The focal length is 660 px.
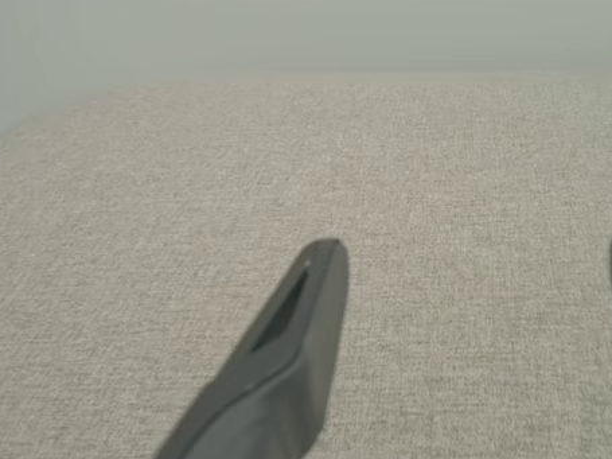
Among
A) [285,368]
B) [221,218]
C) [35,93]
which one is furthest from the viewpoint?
[35,93]

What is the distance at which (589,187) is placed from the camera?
10.98 inches

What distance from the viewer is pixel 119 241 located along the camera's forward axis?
1.043 ft

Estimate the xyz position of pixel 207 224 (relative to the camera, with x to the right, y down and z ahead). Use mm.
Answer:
(-41, -2, 313)

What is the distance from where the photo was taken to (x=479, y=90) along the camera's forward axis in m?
0.41

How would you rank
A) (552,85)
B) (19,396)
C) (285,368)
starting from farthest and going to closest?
(552,85) > (19,396) > (285,368)

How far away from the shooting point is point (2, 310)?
0.972ft

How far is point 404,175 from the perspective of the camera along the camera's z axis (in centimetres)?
31.8

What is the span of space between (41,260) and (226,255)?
0.273 feet

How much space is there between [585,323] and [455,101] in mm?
207

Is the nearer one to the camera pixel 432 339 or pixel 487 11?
pixel 432 339

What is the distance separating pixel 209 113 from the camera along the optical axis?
0.43m

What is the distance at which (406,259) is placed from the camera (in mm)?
264

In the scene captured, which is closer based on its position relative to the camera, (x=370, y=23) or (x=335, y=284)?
(x=335, y=284)

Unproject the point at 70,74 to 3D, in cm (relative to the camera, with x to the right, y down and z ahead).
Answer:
(-26.5, -18.1, 85.9)

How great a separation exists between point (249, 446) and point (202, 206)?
257 millimetres

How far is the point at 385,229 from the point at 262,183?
0.08m

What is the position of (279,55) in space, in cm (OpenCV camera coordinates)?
(-2.8, -19.4, 76.9)

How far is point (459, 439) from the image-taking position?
0.637ft

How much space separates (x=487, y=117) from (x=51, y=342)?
0.23 meters

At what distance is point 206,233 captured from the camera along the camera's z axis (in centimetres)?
30.8

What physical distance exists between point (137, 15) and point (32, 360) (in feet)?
1.96

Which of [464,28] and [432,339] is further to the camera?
[464,28]
